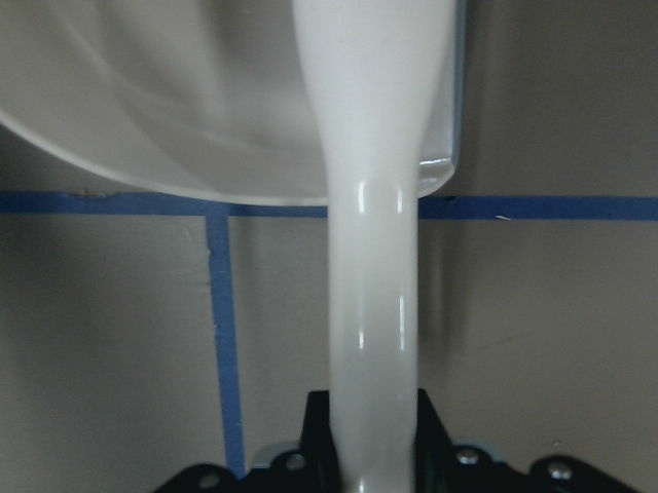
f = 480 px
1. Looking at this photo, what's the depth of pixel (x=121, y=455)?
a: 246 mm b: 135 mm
a
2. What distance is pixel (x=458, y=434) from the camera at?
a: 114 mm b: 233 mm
b
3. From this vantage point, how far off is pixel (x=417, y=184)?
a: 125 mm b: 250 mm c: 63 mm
a
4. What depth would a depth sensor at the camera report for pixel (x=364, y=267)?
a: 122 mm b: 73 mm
a
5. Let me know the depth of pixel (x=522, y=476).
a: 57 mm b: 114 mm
b
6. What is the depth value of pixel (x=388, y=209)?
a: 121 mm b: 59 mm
a
